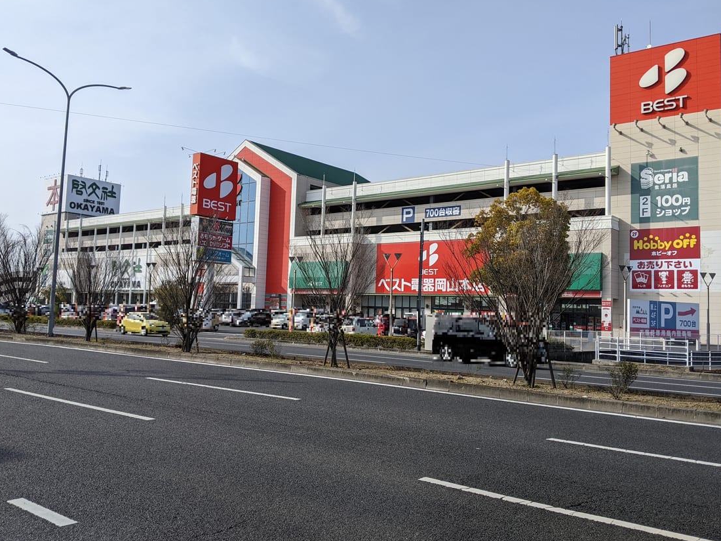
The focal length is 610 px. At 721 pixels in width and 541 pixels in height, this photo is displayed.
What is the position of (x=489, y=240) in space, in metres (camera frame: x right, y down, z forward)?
(5.54, -1.30, 26.25)

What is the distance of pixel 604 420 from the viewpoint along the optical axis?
32.2 feet

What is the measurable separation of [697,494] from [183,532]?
4.61 metres

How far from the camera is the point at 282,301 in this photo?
59.4 metres

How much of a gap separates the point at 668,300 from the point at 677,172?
851 cm

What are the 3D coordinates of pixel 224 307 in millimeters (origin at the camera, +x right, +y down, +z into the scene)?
(-14092, 3858, 63144)

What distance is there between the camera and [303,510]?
4.96m

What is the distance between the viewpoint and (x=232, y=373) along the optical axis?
14.4 metres

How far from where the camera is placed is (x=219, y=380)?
13.0 metres

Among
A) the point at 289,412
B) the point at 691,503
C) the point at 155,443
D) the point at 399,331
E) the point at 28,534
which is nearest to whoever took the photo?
the point at 28,534

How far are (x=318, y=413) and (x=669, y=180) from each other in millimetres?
38774

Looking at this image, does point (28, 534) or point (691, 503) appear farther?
point (691, 503)

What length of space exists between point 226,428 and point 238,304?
53219 millimetres

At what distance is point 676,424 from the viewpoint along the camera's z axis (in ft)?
32.0

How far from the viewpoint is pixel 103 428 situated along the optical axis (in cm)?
784

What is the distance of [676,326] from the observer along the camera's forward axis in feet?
127

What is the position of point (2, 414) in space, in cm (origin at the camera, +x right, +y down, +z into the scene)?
(-504, 203, 857)

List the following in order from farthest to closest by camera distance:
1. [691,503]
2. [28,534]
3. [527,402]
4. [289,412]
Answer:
[527,402]
[289,412]
[691,503]
[28,534]

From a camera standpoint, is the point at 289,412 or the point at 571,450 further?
the point at 289,412

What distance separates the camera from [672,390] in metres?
15.8

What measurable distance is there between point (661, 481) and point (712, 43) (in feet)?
138

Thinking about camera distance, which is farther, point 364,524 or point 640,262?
point 640,262

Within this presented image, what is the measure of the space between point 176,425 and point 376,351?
2015cm
